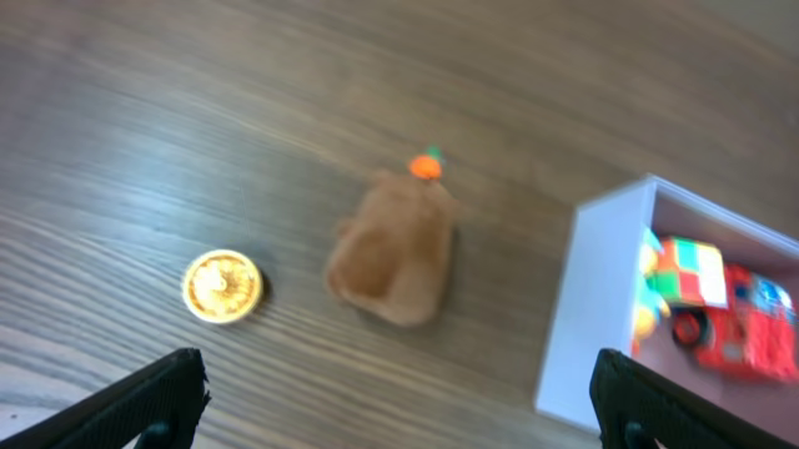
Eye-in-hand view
The width across the yellow ridged disc works out to 2.0 inches.
In terms of distance to the camera, between the orange ball and the brown plush the larger belongs to the orange ball.
The actual distance between the orange ball located at column 426, row 166 and the brown plush located at column 387, row 270 is close to 3.9 inches.
The distance from the camera to the yellow ridged disc comes out to 11.0 inches.
